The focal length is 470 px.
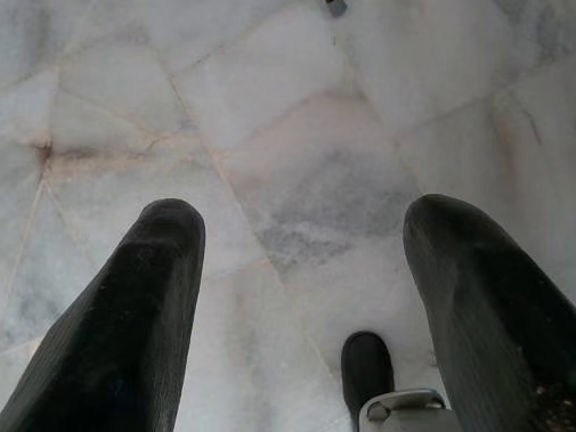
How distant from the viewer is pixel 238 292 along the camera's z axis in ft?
2.218

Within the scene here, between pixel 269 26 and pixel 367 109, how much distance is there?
204mm

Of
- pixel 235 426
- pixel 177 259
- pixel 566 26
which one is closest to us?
pixel 177 259

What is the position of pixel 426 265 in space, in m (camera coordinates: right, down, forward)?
(0.027, 0.010, 0.092)

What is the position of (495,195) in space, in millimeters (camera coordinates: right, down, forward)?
(310, -31, 699)

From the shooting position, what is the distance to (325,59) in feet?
2.356

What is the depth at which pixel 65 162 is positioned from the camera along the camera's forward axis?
700 mm

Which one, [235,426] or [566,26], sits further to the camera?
[566,26]

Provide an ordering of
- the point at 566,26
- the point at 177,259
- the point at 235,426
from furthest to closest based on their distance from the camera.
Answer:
the point at 566,26
the point at 235,426
the point at 177,259

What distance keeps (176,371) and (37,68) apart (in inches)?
31.09

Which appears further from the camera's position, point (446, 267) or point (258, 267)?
point (258, 267)

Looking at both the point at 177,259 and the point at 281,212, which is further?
the point at 281,212

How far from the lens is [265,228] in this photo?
2.255 ft

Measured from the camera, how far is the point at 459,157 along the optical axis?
70.4 centimetres

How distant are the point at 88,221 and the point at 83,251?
0.044 meters

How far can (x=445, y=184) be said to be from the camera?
2.293 ft

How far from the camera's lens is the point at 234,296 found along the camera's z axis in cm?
67.5

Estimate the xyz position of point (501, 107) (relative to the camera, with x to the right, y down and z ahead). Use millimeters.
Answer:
(329, -167, 717)

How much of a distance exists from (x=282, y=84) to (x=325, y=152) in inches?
4.93

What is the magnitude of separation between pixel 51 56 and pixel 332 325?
0.602 m

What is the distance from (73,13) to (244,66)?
0.295m

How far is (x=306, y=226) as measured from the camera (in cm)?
68.8

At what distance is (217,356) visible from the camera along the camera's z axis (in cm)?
66.5
